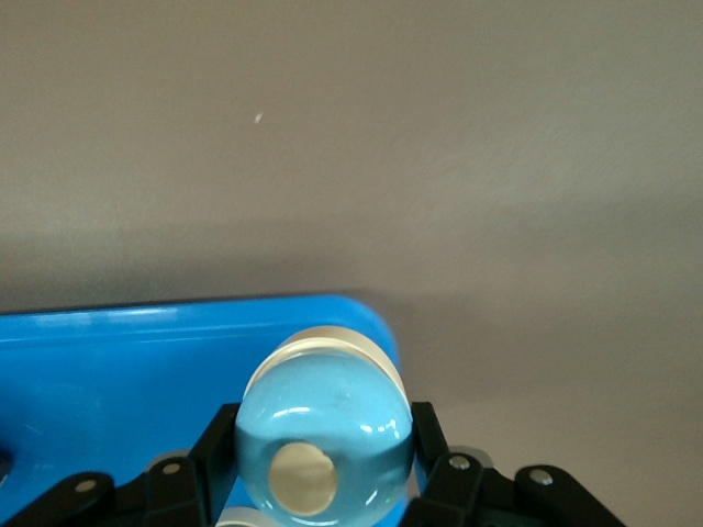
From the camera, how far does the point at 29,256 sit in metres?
0.250

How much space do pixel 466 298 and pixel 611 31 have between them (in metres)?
0.175

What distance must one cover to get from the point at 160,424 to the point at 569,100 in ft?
1.013

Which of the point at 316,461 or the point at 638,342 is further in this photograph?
the point at 638,342

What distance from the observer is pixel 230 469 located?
0.448ft

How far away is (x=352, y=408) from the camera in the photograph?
0.394 ft

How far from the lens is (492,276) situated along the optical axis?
0.252 metres

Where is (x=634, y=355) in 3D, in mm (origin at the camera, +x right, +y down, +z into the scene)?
(170, 55, 256)

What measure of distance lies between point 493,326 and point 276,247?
0.453ft

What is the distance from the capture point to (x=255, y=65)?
24.3 centimetres

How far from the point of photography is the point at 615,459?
10.27 inches

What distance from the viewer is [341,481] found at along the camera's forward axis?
117 mm

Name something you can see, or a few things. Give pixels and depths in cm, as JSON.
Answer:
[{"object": "blue bell", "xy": [321, 445], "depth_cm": 11.7}]

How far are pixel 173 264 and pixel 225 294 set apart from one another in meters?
0.036

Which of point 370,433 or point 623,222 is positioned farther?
point 623,222

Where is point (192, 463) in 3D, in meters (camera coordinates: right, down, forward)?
(-0.044, 0.054, 0.114)

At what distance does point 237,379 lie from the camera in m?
0.253
